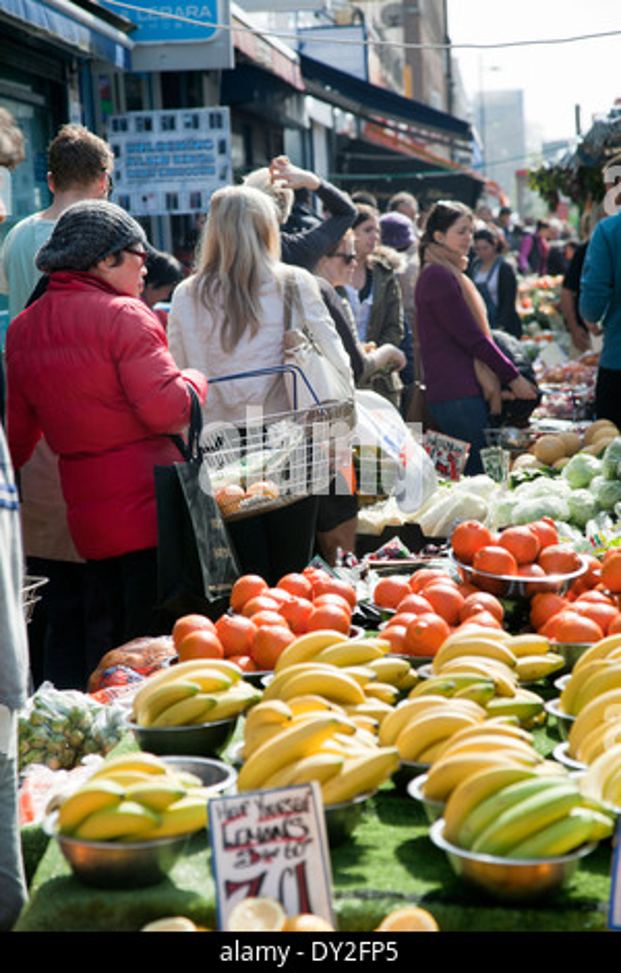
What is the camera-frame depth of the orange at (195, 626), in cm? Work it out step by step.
Edge pixels: (173, 643), (213, 622)
True size parallel to the image plane ~ 10.3 cm
Size in pixels = sqrt((213 - 173)**2 + (643 - 622)**2) = 45 px
Focal length ~ 1210 px
Depth = focal length * true size / size in pixels = 1210 * 10.3 / 45 = 277.0 cm
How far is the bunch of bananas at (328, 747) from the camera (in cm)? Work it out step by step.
Edge pixels: (244, 743), (397, 767)
True size parallel to the image plane ~ 25.0 cm
Size in pixels = sqrt((397 - 244)**2 + (767 - 743)**2) = 155 px
Depth = focal length * true size / size in pixels = 1210 * 25.0 / 155 = 195.2 cm
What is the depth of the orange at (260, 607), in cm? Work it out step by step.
Edge pixels: (242, 613), (279, 605)
True size parallel to the image plane ~ 9.3 cm
Size in pixels = sqrt((279 - 242)**2 + (613 - 605)**2) = 38 px
Depth = focal length * true size / size in pixels = 1210 * 9.3 / 38 = 296.1 cm
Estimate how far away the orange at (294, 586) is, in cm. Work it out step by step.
Edge pixels: (276, 586), (312, 595)
True size parallel to the image plane ~ 9.8 cm
Size in pixels = sqrt((312 - 276)**2 + (595 - 586)**2) = 37 px
Depth = focal length * true size / size in pixels = 1210 * 9.8 / 37 = 320.5 cm
